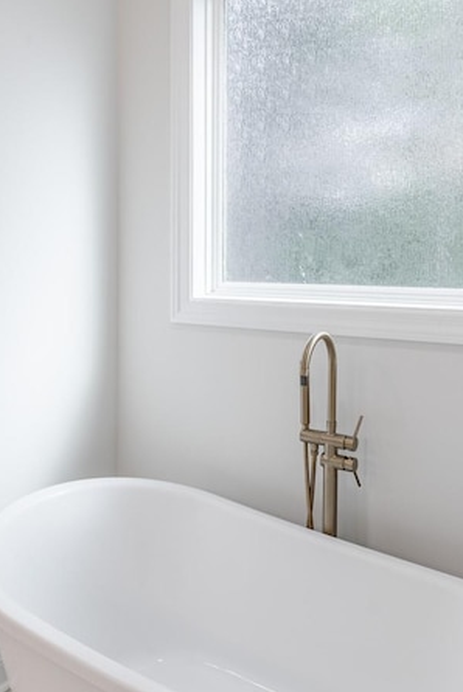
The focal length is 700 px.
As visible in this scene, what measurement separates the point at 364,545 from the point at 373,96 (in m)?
1.33

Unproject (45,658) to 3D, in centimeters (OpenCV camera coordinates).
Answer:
(-38, 61, 158)

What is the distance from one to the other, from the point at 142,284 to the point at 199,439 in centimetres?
57

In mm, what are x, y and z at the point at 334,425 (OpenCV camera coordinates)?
(286, 203, 2033)

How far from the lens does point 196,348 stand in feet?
7.92

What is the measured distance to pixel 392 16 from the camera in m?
2.00

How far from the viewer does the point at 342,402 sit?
6.97 feet

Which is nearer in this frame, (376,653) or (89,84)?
(376,653)

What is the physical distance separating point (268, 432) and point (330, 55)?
1223 mm

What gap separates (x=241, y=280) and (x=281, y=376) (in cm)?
41

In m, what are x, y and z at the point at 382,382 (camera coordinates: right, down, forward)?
(0.43, 0.09, 2.04)

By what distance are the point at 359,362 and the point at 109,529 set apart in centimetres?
91

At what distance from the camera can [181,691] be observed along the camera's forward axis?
2097 millimetres

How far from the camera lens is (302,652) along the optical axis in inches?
80.7

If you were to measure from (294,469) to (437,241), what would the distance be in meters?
0.82

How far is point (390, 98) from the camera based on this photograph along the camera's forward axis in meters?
2.04

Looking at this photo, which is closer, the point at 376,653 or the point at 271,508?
the point at 376,653

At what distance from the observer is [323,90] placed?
2.16 m

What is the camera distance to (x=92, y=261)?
2.47 metres

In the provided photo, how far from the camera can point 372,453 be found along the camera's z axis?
2099mm

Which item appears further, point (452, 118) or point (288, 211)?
point (288, 211)
